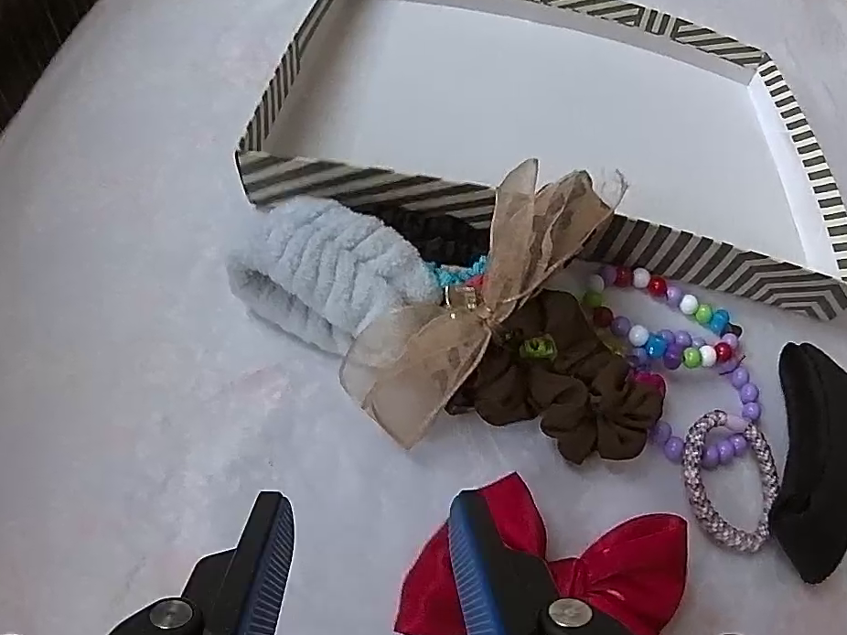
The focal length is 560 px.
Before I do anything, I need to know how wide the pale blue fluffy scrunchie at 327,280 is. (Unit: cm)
My estimate is 6.4cm.
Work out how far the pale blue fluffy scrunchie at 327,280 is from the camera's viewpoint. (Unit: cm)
About 20.9cm.
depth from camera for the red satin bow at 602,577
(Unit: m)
Looks like 0.174m.
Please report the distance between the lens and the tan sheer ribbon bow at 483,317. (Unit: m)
Close to 0.192m.
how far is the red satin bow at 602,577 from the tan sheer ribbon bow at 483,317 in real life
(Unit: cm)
Somewhere around 10.1cm.
